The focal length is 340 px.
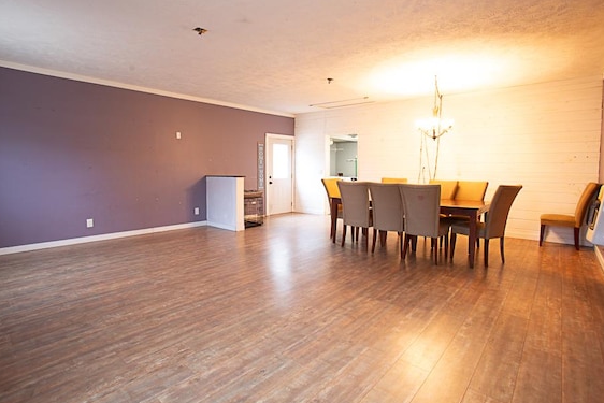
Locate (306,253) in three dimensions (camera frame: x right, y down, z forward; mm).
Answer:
(65, 708, 4693)

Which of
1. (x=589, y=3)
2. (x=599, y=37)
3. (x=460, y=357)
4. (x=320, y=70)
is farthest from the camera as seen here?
(x=320, y=70)

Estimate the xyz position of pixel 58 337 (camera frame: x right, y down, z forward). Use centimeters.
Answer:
(-169, 94, 236)

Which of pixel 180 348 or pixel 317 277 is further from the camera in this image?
pixel 317 277

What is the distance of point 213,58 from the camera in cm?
413

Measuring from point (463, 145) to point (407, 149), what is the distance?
41.4 inches

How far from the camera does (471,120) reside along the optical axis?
19.9ft

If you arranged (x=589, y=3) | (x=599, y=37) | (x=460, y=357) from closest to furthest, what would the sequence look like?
(x=460, y=357) → (x=589, y=3) → (x=599, y=37)

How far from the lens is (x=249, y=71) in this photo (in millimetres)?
4687

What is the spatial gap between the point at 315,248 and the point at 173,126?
11.8 ft

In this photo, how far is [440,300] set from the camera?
3038 millimetres

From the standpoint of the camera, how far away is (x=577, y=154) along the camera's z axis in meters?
5.18

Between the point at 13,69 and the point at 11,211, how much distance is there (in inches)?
74.1

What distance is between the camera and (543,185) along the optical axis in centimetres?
549

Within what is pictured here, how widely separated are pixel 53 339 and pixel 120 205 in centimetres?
363

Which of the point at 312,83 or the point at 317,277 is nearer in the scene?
the point at 317,277

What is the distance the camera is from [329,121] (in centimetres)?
804

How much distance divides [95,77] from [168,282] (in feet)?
12.0

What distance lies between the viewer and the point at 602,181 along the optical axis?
461 centimetres

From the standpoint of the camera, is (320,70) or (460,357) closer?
(460,357)

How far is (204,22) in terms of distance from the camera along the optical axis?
3046mm

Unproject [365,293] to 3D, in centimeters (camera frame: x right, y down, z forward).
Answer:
(59, 86, 318)

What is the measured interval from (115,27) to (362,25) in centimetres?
236
